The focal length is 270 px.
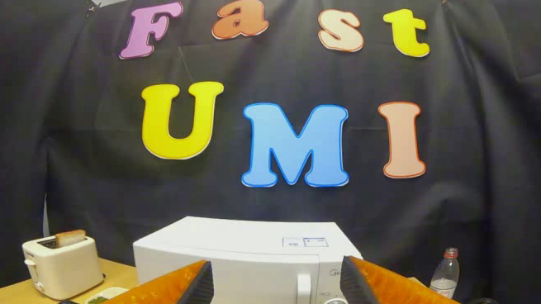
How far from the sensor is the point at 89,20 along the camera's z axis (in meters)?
1.043

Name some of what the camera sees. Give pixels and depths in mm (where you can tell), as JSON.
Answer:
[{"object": "toaster", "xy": [64, 265], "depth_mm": 466}, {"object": "microwave", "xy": [252, 290], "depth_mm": 395}, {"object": "small plate", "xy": [107, 295]}, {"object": "clear bottle", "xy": [445, 272]}]

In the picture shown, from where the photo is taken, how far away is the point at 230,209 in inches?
33.10

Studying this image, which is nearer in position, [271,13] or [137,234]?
[137,234]

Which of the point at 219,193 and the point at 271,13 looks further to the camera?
the point at 271,13

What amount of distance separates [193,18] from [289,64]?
1.667ft

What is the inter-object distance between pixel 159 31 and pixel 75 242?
989 millimetres

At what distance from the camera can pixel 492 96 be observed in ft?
2.249

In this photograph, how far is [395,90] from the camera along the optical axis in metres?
0.875

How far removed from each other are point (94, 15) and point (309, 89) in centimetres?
124.6

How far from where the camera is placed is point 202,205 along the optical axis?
0.850 m

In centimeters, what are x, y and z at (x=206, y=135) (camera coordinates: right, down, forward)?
(-21.3, -6.2, 88.9)

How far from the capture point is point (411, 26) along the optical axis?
91.8cm

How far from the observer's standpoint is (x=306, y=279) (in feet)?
1.256

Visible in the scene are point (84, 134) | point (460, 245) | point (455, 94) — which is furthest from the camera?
point (84, 134)

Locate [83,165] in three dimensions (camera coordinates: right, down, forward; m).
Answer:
(-0.748, 0.059, 0.898)

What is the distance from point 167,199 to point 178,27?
80.8 centimetres

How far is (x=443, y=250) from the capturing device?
730 millimetres
